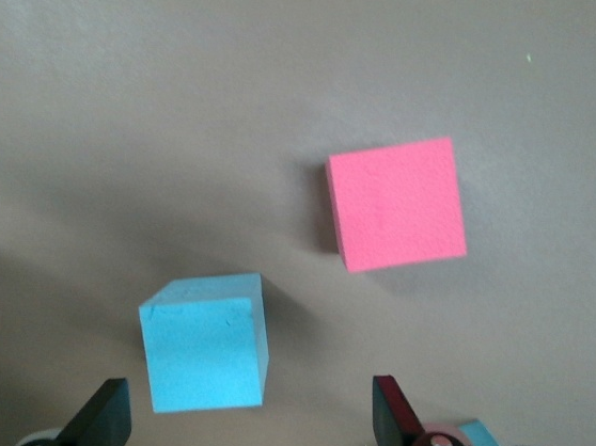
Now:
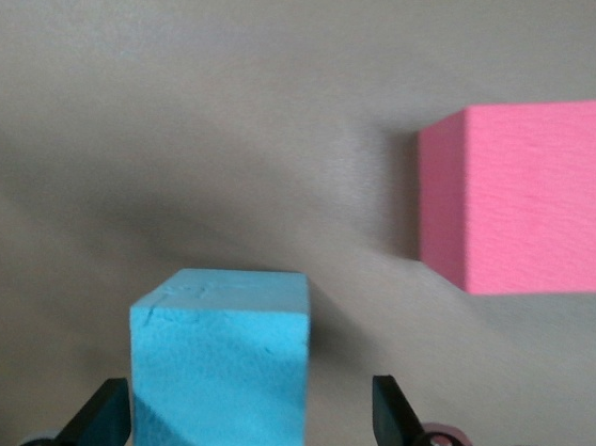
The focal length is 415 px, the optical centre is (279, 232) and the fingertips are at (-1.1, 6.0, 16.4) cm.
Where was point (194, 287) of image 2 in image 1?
[180, 291]
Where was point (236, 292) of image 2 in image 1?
[209, 291]
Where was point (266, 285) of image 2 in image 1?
[229, 283]
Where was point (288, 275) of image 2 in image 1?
[246, 275]
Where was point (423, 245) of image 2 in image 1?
[336, 242]
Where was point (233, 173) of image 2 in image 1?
[201, 205]
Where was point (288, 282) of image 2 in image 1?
[246, 279]
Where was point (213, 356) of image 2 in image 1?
[195, 332]
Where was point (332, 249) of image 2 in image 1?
[276, 252]
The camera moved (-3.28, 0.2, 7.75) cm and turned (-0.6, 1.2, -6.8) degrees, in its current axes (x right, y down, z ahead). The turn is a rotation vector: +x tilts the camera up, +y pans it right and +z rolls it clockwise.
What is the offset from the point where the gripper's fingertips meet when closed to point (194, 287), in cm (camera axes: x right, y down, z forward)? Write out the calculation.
Same point in image 1: (180, 291)
Lens distortion: small
Corrected for the turn = (180, 291) rotated by (0.6, -1.2, 6.8) degrees = (165, 274)
Disparity in x = 165 - 194 = -29 px
Pixels from centre = 165 - 279 = -114 px
Depth = (focal length * move right - pixels from centre * move ahead) / disparity = (415 * (-3.28) - (-114) * 7.75) / (-29) = (-1361.2 - (-883.5)) / (-29) = -477.7 / (-29) = 16.5 cm
Right of the camera = (x - centre x) * depth / focal length = (194 - 279) * 16.5 / 415 = -3.4 cm
Down from the camera = (y - centre y) * depth / focal length = (287 - 232) * 16.5 / 415 = 2.2 cm
From the fingertips = (right, down, depth) - fingertips = (-3.4, 2.2, 16.5) - (-1.1, 6.0, 16.4) = (-2.3, -3.8, 0.1) cm
Between the fingers? no
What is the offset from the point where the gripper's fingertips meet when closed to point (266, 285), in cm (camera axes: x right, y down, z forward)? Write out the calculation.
Same point in image 1: (229, 283)
Lens distortion: small
Corrected for the turn = (229, 283) rotated by (0.6, -1.2, 6.8) degrees = (215, 272)
Disparity in x = 215 - 266 = -51 px
Pixels from centre = 215 - 279 = -64 px
Depth = (focal length * move right - pixels from centre * move ahead) / disparity = (415 * (-3.28) - (-64) * 7.75) / (-51) = (-1361.2 - (-496)) / (-51) = -865.2 / (-51) = 17.0 cm
Right of the camera = (x - centre x) * depth / focal length = (266 - 279) * 17.0 / 415 = -0.5 cm
Down from the camera = (y - centre y) * depth / focal length = (285 - 232) * 17.0 / 415 = 2.2 cm
From the fingertips = (right, down, depth) - fingertips = (-0.5, 2.2, 17.0) - (-1.1, 6.0, 16.4) = (0.6, -3.8, 0.6) cm
Between the fingers? no
